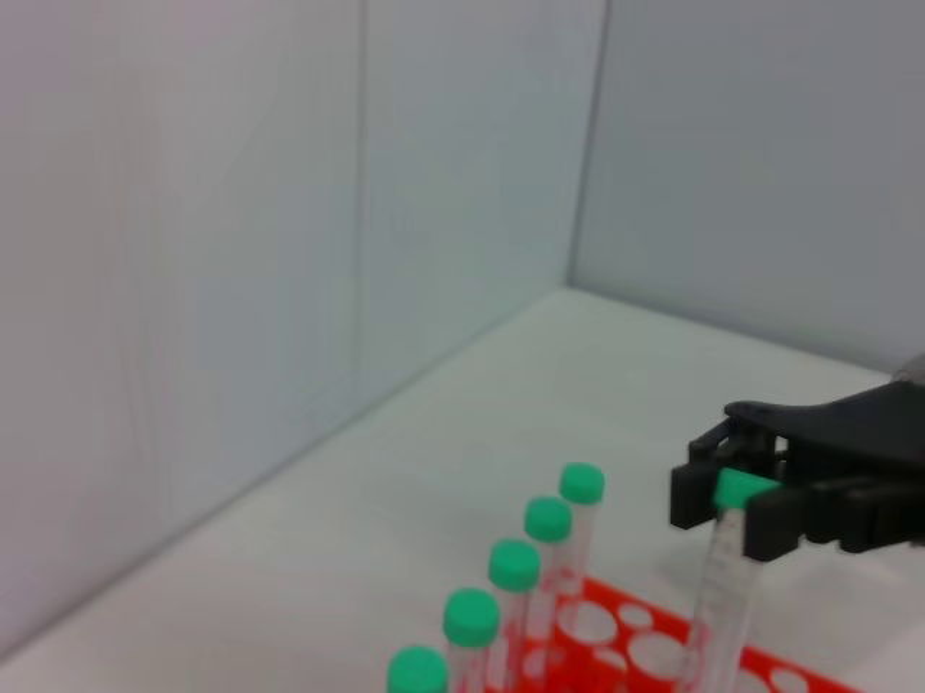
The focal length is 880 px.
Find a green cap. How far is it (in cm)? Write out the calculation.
Pixel: (470, 614)
Opposite edges: (471, 588), (471, 647)
Apparent span = 647 - 588 = 59 px
Physical span ≈ 2.1 cm
Distance from the camera = focal length × physical span / apparent span = 880 × 2.1 / 59 = 31.3 cm
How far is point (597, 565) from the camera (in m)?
0.532
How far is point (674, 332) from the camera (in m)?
0.851
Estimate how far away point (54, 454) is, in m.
0.417
